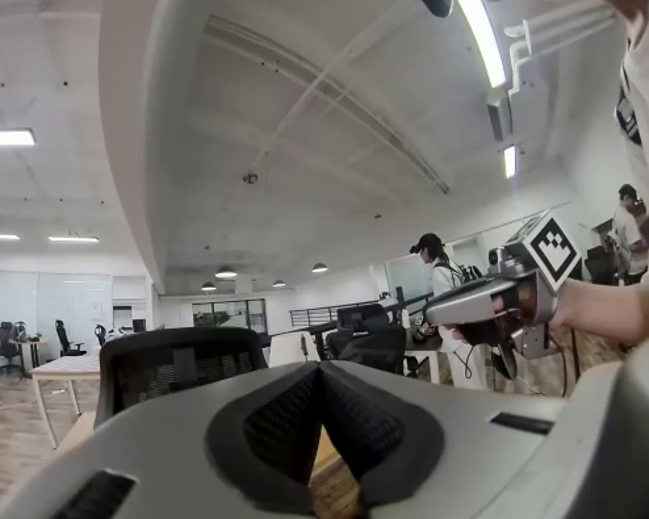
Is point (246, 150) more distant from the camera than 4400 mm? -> No
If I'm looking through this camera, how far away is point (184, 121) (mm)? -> Depth: 1740 mm.
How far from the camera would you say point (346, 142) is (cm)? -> Point (346, 142) sits about 275.5 cm away.
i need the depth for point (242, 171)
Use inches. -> About 113.0 in from the camera.
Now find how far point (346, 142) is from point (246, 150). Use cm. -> It comes to 147.1 cm.
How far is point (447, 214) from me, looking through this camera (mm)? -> About 4523 mm.
